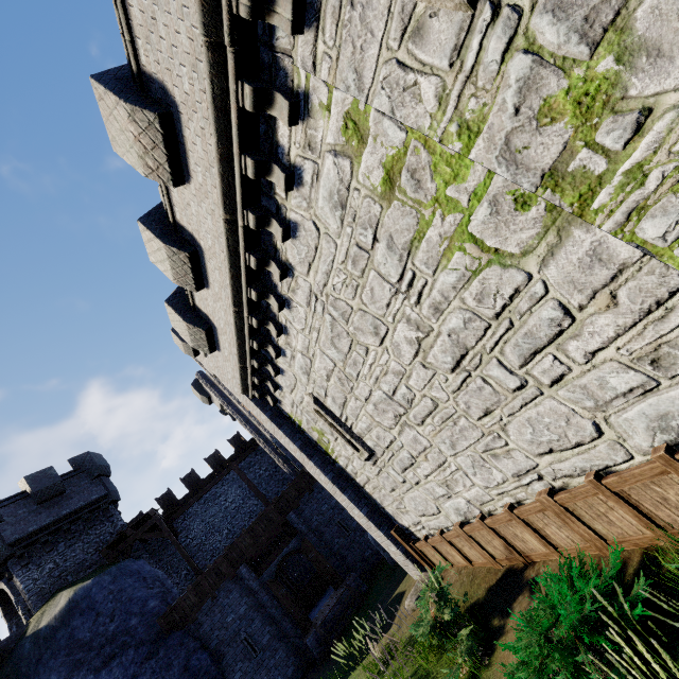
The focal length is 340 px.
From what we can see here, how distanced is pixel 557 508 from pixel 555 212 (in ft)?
14.5

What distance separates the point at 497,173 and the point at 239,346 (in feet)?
26.6

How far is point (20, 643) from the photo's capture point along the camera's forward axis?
14.4m

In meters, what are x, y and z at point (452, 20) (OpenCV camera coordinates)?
(1.03, -2.90, 3.08)

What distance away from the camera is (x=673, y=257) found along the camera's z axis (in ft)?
9.65

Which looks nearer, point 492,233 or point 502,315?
point 492,233

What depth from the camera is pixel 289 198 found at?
5871mm

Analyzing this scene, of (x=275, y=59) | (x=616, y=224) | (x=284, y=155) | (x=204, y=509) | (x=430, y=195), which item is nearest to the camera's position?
(x=616, y=224)

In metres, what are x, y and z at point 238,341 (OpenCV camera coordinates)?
(-2.91, 0.05, 9.75)

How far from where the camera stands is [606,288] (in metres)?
3.43

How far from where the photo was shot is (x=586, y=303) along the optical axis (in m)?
3.63

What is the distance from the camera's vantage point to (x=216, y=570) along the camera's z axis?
15.5 metres

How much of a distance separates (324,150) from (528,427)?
502cm

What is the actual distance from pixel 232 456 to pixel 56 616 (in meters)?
12.7

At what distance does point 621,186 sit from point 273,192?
4.96 m

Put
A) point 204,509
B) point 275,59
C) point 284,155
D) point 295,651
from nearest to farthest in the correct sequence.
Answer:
point 275,59
point 284,155
point 295,651
point 204,509

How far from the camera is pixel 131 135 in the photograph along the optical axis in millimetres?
6277

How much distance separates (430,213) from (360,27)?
208cm

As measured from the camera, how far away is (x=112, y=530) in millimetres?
20047

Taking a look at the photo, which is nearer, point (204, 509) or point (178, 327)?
point (178, 327)

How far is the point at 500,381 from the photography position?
4.94m

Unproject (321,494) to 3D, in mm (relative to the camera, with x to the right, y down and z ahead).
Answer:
(-942, 8362, 18266)

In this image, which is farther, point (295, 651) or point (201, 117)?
point (295, 651)
